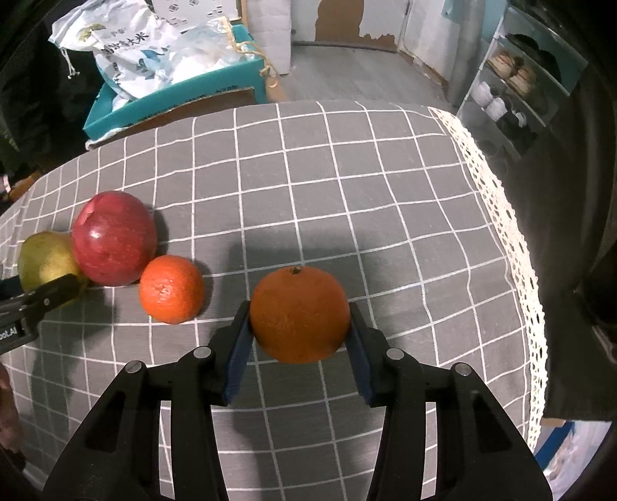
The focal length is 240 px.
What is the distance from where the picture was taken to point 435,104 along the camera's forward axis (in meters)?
0.86

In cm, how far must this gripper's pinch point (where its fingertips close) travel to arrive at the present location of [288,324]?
4.2

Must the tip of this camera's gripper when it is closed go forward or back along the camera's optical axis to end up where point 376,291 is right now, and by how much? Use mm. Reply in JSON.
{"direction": "forward", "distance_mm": 26}

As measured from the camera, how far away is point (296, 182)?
186 mm

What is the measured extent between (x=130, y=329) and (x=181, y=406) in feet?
0.46

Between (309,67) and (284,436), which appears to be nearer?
(284,436)

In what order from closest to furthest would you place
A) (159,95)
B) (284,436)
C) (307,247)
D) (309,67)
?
(284,436) → (307,247) → (159,95) → (309,67)

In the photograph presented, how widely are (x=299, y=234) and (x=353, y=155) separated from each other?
84mm

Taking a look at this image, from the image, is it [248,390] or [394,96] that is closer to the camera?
[248,390]

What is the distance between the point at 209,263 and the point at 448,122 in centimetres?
26.8

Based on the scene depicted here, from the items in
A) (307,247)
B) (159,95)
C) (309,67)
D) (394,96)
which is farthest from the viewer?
(309,67)

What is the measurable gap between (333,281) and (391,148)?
0.488 feet

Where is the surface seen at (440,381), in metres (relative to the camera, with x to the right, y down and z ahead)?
(0.049, 0.045, 0.062)

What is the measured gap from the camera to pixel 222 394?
0.06 meters

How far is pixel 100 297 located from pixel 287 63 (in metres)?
1.09

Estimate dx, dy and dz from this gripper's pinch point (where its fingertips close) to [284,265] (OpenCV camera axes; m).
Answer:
(-0.011, -0.025, 0.037)

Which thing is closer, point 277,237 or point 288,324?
point 288,324

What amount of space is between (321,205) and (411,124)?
4.85 inches

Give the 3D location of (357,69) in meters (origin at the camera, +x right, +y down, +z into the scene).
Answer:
(0.303, -0.928, 0.938)

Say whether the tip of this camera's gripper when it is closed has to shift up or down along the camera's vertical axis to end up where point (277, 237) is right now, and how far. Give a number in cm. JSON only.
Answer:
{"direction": "up", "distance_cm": 4.5}

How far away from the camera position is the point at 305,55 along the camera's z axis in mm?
992

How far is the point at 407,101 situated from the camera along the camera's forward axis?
839mm

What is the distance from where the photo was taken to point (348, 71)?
919mm

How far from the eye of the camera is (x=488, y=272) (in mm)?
140

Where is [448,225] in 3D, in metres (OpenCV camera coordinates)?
(0.119, -0.019, 0.160)

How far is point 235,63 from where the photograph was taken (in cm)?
29.5

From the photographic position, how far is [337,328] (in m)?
0.09
